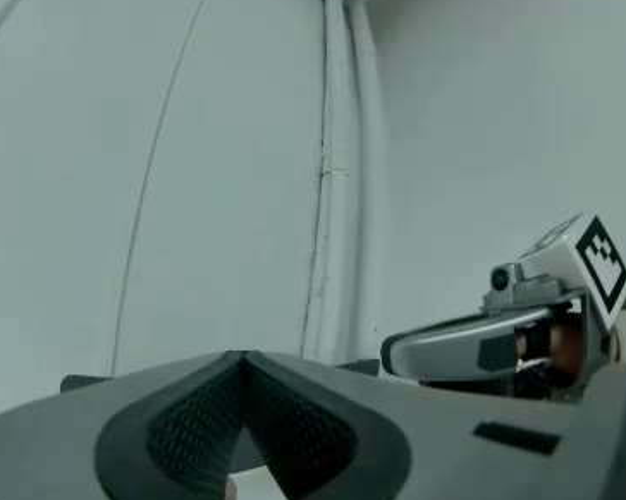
the depth at the spot at pixel (79, 263)? Use mm. Tell me briefly.
Looks like 374 mm.
How far is the spot at pixel (380, 181) from the spot at pixel (79, 263)? Use mm. Answer in a sentence.
I'd say 1007 mm.
For this image, determine the depth of the spot at pixel (183, 291). Use mm. Tell me briefly.
Roughly 538 mm.
The spot at pixel (107, 35) is how far from the camera? Use mm. Tell me briefly.
Estimated at 376 mm.
depth from camera for the spot at pixel (251, 4)
Use mm. Answer in a sentence.
I'd estimate 708 mm.
Measure the spot at pixel (183, 291) to the spot at pixel (215, 280), straight line. Use mm. Tell me briefly.
About 88 mm.
